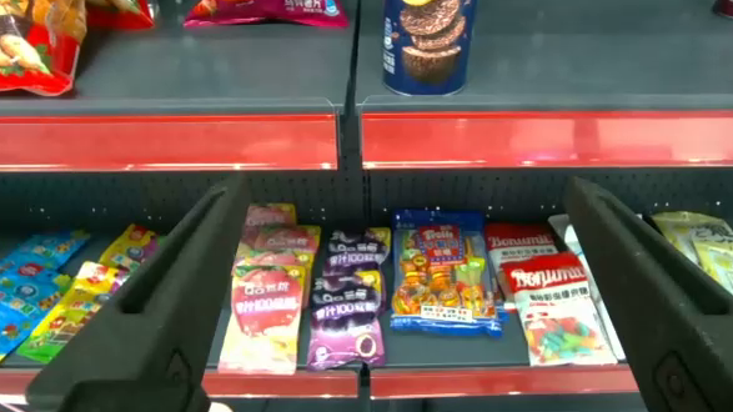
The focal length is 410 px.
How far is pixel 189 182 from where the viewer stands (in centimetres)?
70.8

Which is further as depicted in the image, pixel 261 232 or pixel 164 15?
pixel 261 232

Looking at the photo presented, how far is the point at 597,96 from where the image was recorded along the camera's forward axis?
0.28m

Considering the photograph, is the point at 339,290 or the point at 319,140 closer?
the point at 319,140

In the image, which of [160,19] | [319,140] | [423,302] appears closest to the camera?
[319,140]

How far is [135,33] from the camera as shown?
0.42 m

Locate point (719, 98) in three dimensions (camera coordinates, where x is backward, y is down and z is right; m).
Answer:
(-0.273, -0.075, 0.246)

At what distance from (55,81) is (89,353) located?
32.7 centimetres

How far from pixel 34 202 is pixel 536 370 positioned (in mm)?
885

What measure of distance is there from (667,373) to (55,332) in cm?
79.0

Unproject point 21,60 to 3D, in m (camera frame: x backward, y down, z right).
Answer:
(-0.309, -0.108, -0.255)

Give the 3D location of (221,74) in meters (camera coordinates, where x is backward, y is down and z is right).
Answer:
(-0.331, -0.106, -0.116)

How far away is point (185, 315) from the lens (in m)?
0.08

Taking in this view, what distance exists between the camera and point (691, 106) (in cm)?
27.1

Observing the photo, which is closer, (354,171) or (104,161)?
(104,161)

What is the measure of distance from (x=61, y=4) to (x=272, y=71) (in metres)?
0.19

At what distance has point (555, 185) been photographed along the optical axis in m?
0.71

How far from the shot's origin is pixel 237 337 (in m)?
0.59

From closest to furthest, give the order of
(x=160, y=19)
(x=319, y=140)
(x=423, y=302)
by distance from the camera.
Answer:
(x=319, y=140) < (x=160, y=19) < (x=423, y=302)

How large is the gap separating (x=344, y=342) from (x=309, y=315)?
7.5 cm

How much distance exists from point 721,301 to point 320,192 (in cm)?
66.3

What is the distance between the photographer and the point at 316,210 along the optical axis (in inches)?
29.56

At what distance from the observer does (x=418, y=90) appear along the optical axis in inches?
11.38
